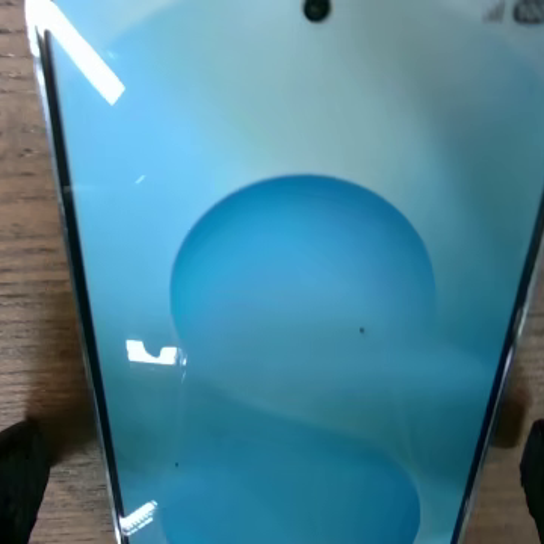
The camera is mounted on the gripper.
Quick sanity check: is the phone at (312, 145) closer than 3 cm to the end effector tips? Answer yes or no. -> no
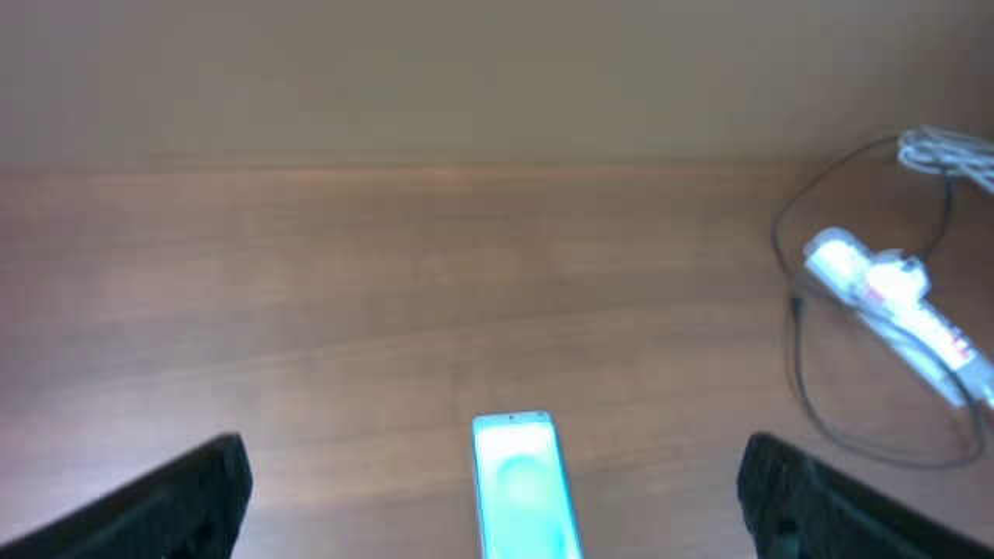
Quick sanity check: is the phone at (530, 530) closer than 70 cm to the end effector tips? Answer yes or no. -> yes
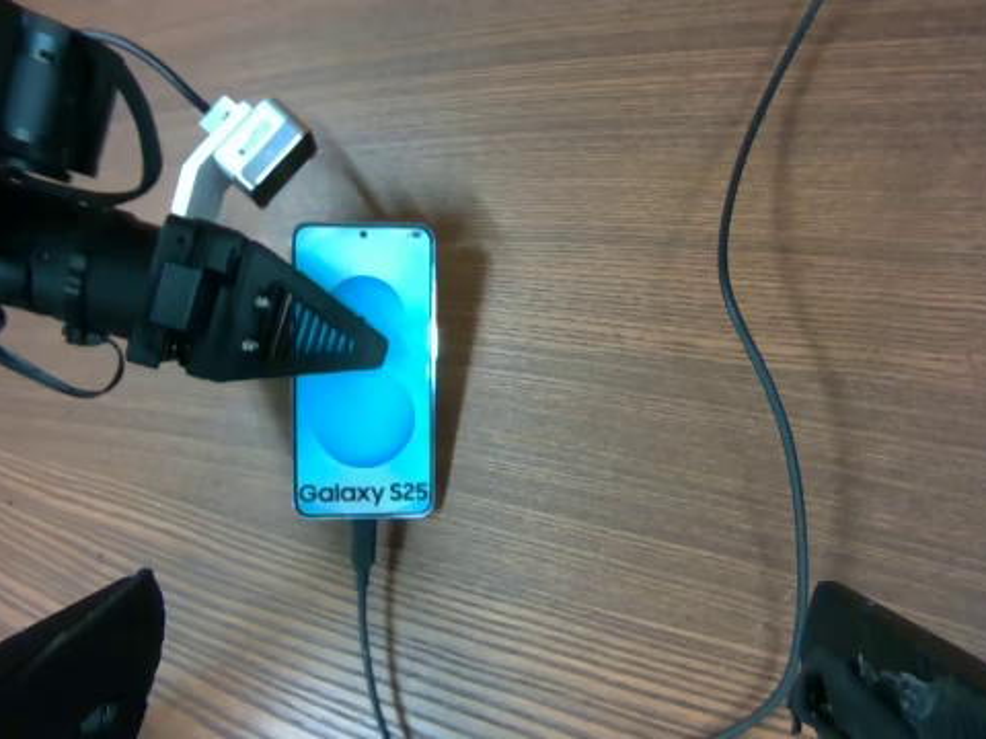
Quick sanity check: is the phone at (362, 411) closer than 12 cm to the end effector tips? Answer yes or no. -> no
